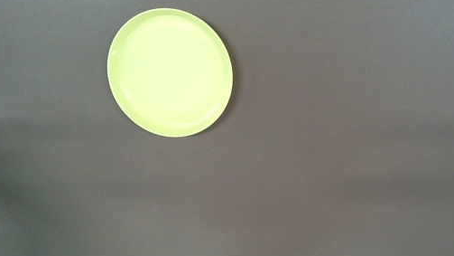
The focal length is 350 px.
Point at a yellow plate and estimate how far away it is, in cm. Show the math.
Location: (169, 61)
Edges: (170, 9), (170, 136)
Span in pixels = 136 - 9 = 127 px
Actual span ≈ 18.5 cm
Depth = focal length * actual span / span in pixels = 350 * 18.5 / 127 = 51.0 cm
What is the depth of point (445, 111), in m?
0.540
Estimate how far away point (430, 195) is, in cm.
58.8
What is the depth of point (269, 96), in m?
0.539
